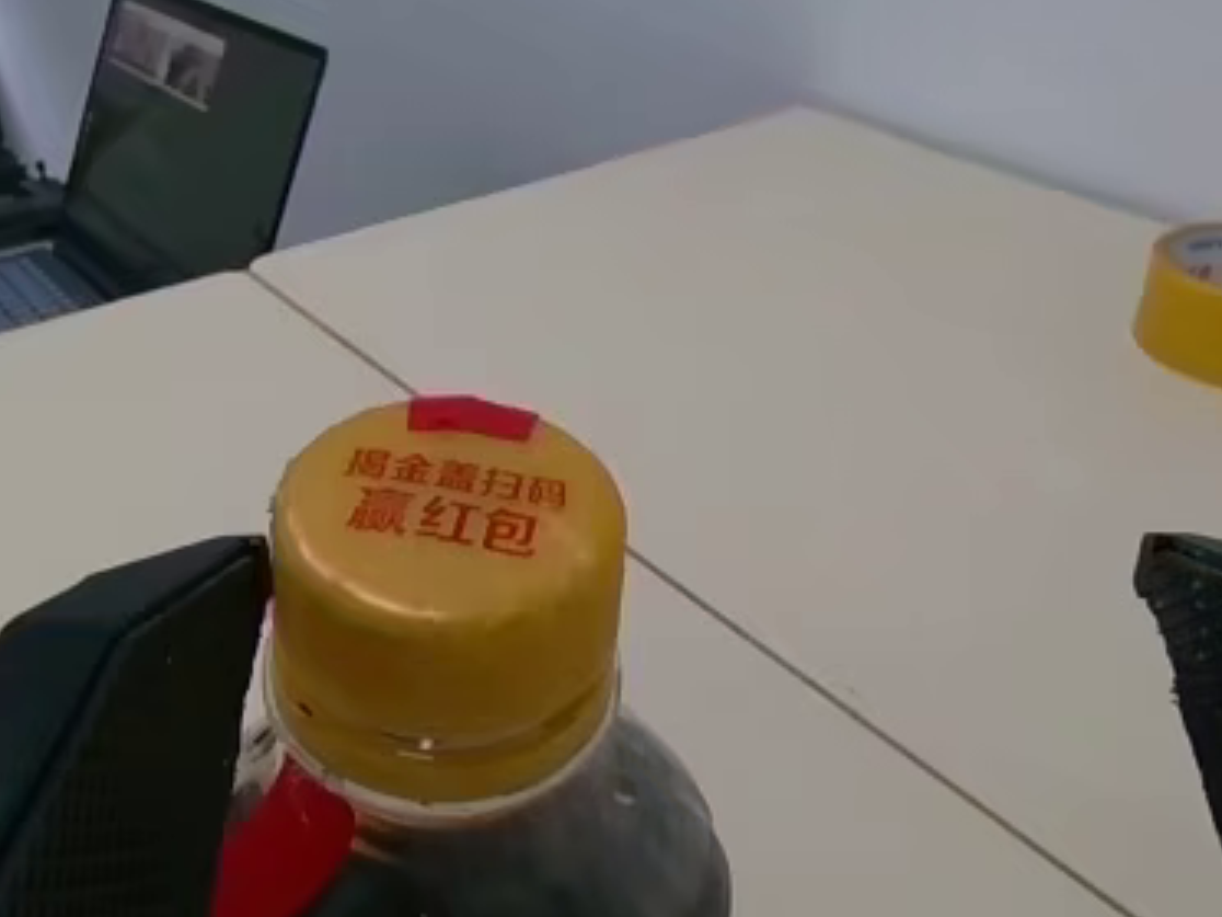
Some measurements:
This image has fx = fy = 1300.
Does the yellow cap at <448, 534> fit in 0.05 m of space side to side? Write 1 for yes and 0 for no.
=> 1
